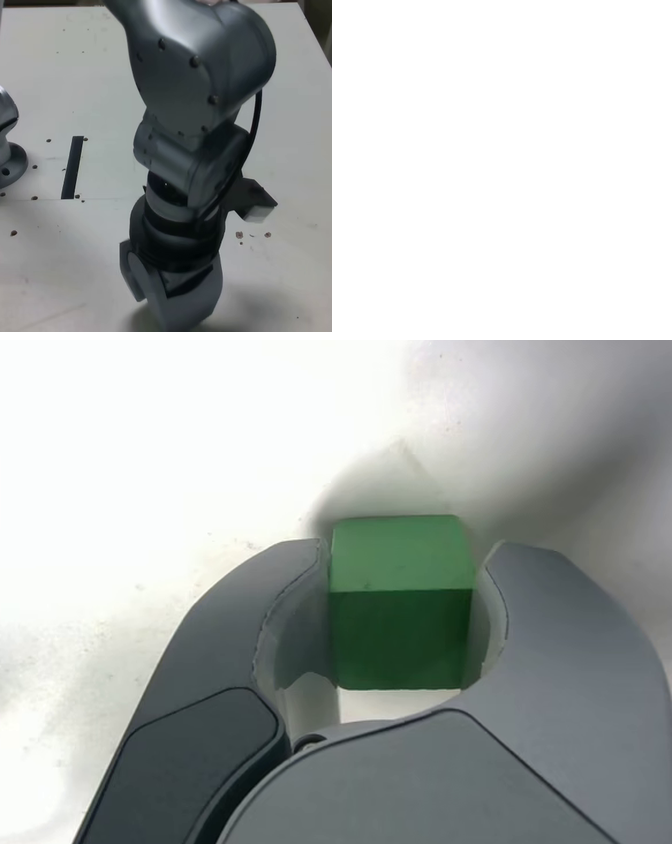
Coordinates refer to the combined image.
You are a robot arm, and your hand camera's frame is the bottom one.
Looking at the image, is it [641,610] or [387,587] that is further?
[641,610]

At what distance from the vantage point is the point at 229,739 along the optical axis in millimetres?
68

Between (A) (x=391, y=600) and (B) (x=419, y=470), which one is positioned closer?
(A) (x=391, y=600)

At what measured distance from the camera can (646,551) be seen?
0.499 ft

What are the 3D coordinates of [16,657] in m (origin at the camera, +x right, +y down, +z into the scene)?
(-0.154, 0.031, 0.213)

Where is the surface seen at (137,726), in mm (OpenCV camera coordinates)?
(-32, 21, 71)

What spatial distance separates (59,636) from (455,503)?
180 mm

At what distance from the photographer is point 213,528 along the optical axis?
159 millimetres

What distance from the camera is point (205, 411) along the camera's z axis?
13.4 cm

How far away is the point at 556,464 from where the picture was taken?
0.447ft

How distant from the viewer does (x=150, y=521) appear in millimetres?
160

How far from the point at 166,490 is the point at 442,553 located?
0.309 ft

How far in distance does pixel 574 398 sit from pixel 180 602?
154 mm

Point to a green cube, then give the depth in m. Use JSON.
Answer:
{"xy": [402, 585], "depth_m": 0.112}

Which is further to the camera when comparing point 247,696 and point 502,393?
point 502,393

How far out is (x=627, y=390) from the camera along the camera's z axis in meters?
0.122

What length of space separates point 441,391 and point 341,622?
7.1 centimetres

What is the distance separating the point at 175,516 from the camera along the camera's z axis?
158 millimetres
